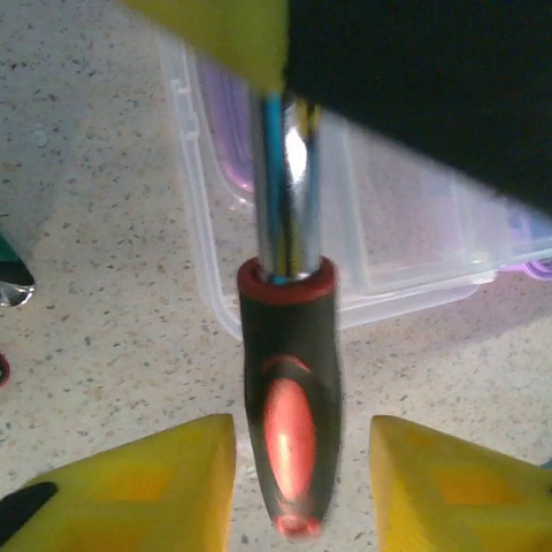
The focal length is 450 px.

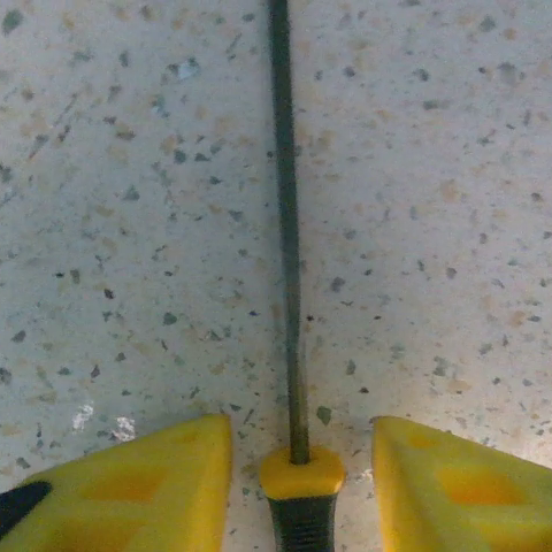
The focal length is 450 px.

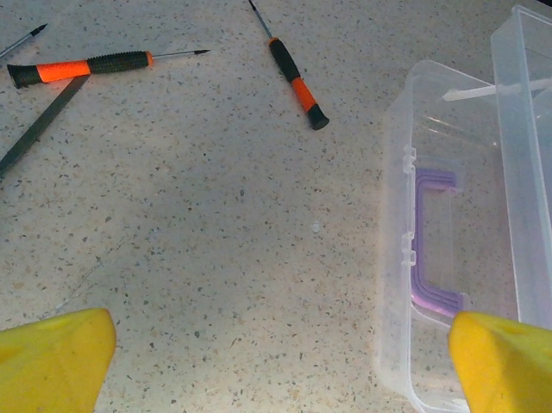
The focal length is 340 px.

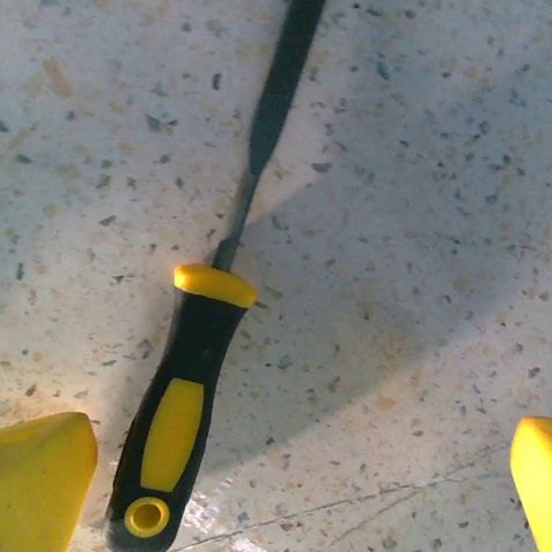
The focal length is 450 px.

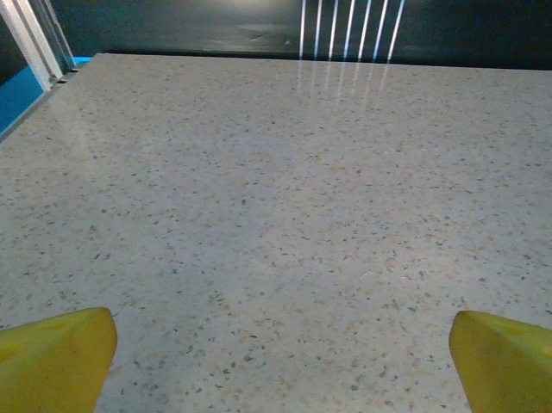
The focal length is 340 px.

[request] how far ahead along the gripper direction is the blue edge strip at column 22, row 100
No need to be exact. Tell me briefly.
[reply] About 29 centimetres along the axis.
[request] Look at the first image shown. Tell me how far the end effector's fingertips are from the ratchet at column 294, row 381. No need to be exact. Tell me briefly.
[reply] It's 3 centimetres.
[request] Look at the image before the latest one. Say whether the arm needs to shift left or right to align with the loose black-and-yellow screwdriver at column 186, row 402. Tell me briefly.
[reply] Should be left.
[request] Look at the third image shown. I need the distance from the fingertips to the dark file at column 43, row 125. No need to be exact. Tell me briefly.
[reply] I'd put it at 23 centimetres.
